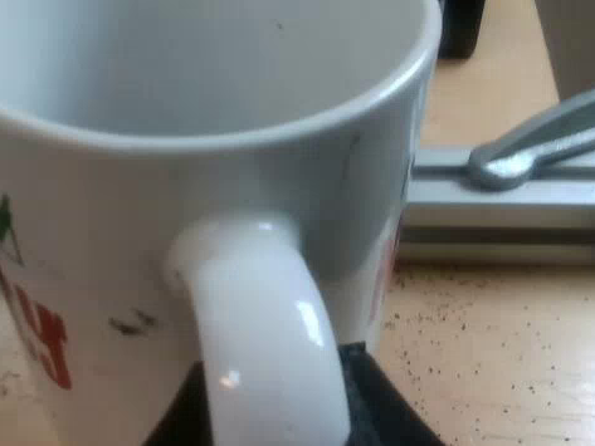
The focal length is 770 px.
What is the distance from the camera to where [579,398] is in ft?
0.799

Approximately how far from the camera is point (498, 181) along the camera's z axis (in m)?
0.262

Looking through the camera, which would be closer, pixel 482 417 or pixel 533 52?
pixel 482 417

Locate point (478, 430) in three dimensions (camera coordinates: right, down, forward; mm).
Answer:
(55, 64, 237)

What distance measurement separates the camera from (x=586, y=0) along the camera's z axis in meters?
1.040

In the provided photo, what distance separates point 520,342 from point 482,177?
0.057 m

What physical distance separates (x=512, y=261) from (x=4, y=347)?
0.183 meters

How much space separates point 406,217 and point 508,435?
0.078 meters

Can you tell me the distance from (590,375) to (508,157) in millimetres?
76

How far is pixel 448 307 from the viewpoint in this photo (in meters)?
0.270

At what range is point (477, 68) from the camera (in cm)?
36.9

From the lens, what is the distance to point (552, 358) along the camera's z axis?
0.254 meters

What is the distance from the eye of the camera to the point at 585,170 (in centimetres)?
27.0

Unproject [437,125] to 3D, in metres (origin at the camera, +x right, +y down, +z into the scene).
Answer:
(0.061, -0.043, 0.340)

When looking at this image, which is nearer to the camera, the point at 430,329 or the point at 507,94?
the point at 430,329

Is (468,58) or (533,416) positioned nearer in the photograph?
(533,416)

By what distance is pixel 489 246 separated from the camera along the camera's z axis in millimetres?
274
